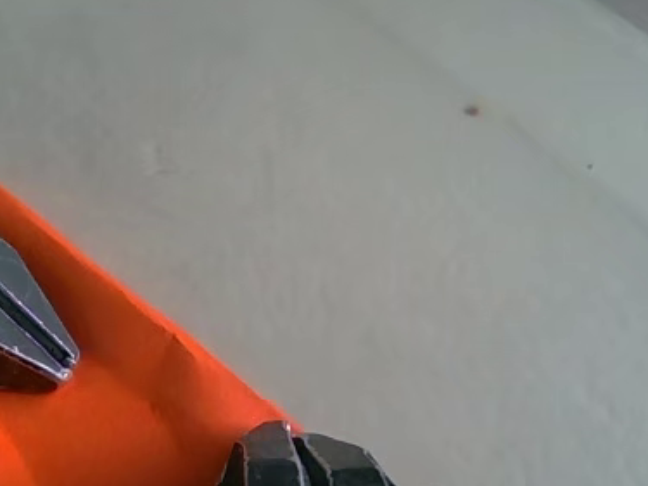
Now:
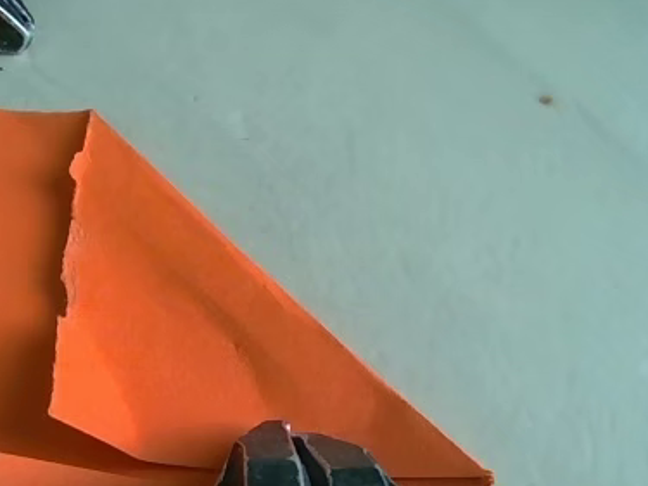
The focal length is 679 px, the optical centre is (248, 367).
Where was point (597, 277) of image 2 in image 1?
[528, 297]
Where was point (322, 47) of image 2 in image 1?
[238, 69]
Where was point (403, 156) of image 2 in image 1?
[324, 181]
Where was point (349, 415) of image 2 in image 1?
hidden
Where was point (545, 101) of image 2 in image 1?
[471, 111]
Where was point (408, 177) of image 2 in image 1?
[329, 203]
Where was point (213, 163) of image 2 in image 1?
[123, 201]
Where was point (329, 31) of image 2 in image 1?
[245, 52]
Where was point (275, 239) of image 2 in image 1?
[189, 280]
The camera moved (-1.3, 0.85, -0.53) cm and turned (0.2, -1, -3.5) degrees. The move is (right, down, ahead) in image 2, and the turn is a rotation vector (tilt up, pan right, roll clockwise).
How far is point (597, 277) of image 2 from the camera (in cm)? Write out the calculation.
Match in image 1: (528, 297)
Lens distortion: small
With the camera's turn undone = (528, 297) rotated by (-0.2, 1, 3.5) degrees = (546, 317)
Shift in x = 546 − 597 = -51 px
Pixels from centre = 546 − 248 = 298 px
Depth = (focal length × move right − pixels from centre × move ahead) ÷ shift = (679 × (-1.3) − 298 × (-0.53)) ÷ (-51) = (-882.7 − (-157.94)) ÷ (-51) = -724.76 ÷ (-51) = 14.2 cm
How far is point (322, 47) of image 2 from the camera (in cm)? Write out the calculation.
Match in image 1: (238, 69)
Lens distortion: small
With the camera's turn undone = (238, 69) rotated by (-0.2, 1, 3.5) degrees = (268, 72)
Shift in x = 268 − 322 = -54 px
Pixels from centre = 268 − 248 = 20 px
Depth = (focal length × move right − pixels from centre × move ahead) ÷ shift = (679 × (-1.3) − 20 × (-0.53)) ÷ (-54) = (-882.7 − (-10.6)) ÷ (-54) = -872.1 ÷ (-54) = 16.2 cm
